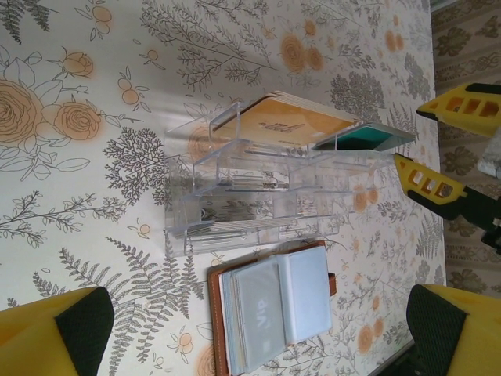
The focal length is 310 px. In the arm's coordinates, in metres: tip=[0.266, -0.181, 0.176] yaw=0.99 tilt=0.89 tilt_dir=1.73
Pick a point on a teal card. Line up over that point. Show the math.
Teal card: pixel (364, 140)
Where the gripper would land: (104, 256)
Error right in the image ≈ 0.177 m
Error up in the image ≈ 0.090 m
Image right, in the arm's axes = (cos(yaw), sin(yaw)) = (cos(0.99), sin(0.99)) = (0.549, 0.836)
Image up, in the arm's axes = (-sin(yaw), cos(yaw)) = (-0.836, 0.549)
Move = error right × image right + error up × image up = 0.177 × (0.549, 0.836) + 0.090 × (-0.836, 0.549) = (0.022, 0.197) m
Goal = tip + move = (0.266, -0.181) + (0.022, 0.197) = (0.288, 0.016) m
Distance to move = √(0.022² + 0.197²) = 0.198 m
Already lined up (within 0.02 m)? 0.198 ≥ 0.02, so no
